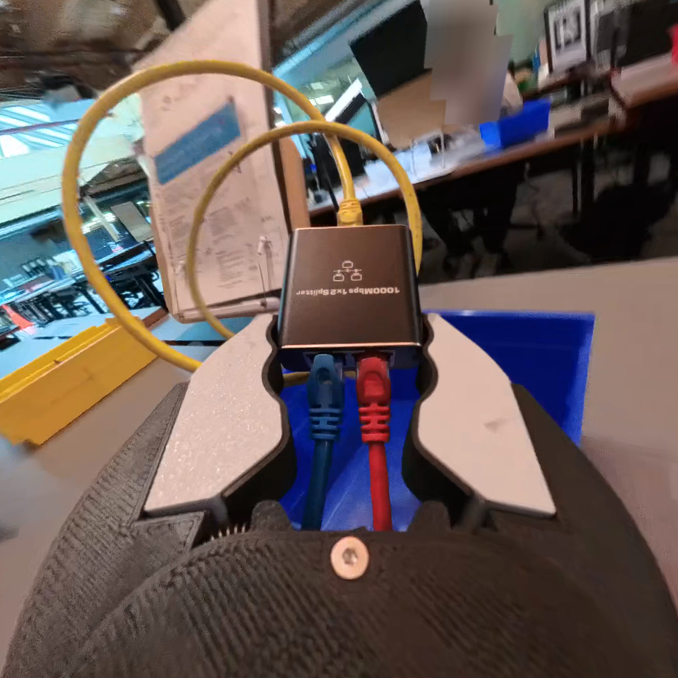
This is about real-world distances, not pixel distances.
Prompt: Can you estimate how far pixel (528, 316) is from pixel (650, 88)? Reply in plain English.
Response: Going straight from pixel (650, 88) to pixel (528, 316) covers 1360 millimetres.

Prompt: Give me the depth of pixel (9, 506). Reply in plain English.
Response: From where the picture was taken, pixel (9, 506) is about 476 millimetres away.

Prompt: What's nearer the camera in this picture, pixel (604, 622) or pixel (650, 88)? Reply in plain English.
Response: Depth-wise, of pixel (604, 622) and pixel (650, 88), the nearer is pixel (604, 622).

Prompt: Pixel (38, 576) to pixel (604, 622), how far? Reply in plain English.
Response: Measured point to point, pixel (38, 576) and pixel (604, 622) are 500 millimetres apart.

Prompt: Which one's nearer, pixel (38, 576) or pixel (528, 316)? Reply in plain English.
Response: Measured from the camera, the closer of pixel (38, 576) and pixel (528, 316) is pixel (528, 316).

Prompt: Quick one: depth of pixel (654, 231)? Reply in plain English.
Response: From where the picture was taken, pixel (654, 231) is about 1574 millimetres away.

